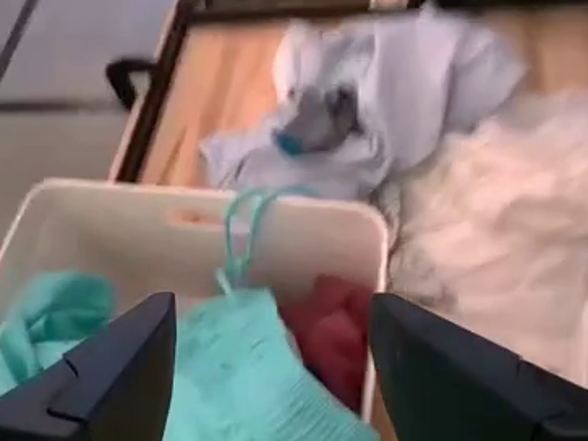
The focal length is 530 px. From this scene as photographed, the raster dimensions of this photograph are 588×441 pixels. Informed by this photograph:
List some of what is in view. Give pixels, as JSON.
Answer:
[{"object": "teal garment", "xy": [258, 407]}]

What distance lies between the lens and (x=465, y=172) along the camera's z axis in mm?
510

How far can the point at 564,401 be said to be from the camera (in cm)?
6.7

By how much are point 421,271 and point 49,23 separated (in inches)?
86.10

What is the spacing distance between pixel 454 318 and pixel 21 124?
1869 mm

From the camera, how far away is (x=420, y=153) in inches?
20.37

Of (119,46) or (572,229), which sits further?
(119,46)

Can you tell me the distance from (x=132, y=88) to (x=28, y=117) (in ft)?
4.564

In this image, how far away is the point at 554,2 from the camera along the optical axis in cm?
69.6

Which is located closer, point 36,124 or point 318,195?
point 318,195

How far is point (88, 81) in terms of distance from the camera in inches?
76.08

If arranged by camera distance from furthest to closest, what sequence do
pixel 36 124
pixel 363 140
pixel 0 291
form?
pixel 36 124 > pixel 363 140 > pixel 0 291

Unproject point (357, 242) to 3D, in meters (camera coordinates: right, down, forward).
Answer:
(0.044, 0.016, 0.390)

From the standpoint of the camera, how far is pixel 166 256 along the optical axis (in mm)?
484

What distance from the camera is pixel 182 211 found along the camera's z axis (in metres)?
0.441

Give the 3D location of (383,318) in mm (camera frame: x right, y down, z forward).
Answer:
(16, 19, 101)

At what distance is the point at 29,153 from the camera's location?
1.807 m

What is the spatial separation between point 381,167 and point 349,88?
0.086m
